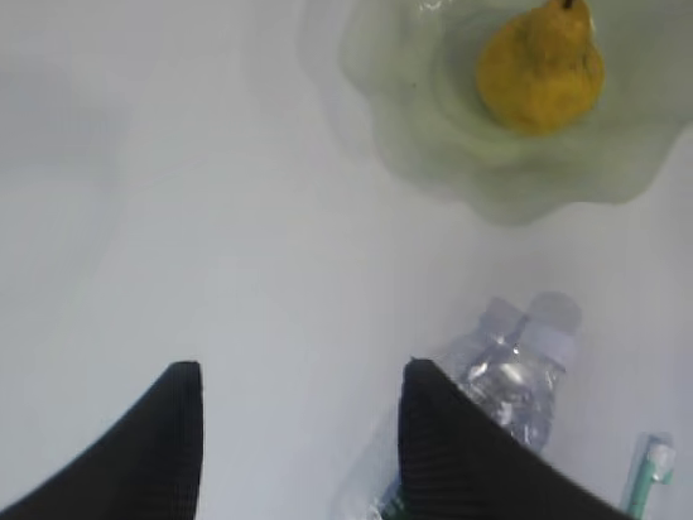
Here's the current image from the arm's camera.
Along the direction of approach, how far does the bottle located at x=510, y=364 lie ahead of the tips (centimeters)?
25 cm
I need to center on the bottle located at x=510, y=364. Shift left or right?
right
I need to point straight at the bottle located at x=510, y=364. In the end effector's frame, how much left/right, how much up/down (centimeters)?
14 cm right; 14 cm down
